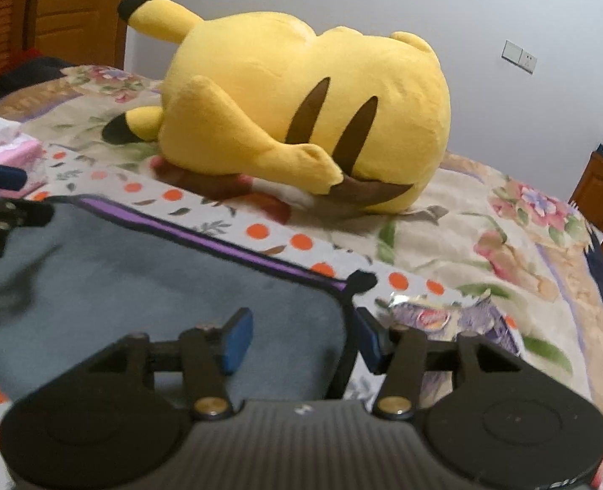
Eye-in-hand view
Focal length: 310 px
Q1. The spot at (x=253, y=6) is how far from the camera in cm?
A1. 113.6

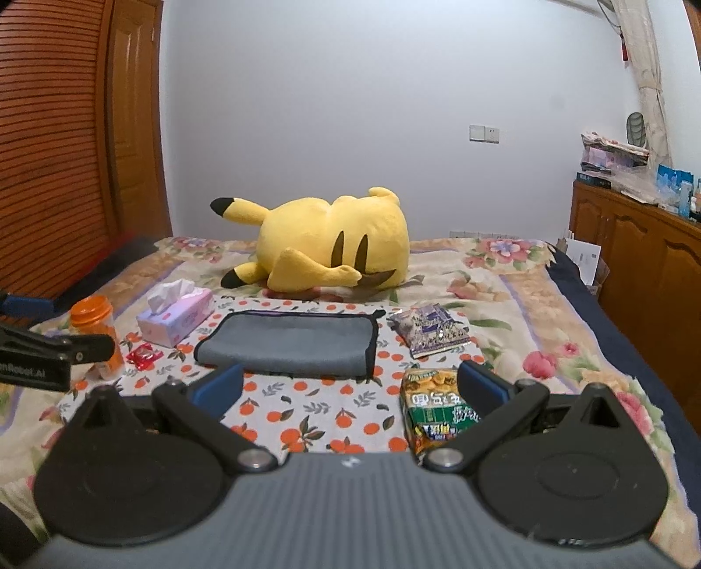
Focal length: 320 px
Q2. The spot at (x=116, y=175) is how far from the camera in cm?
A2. 87.6

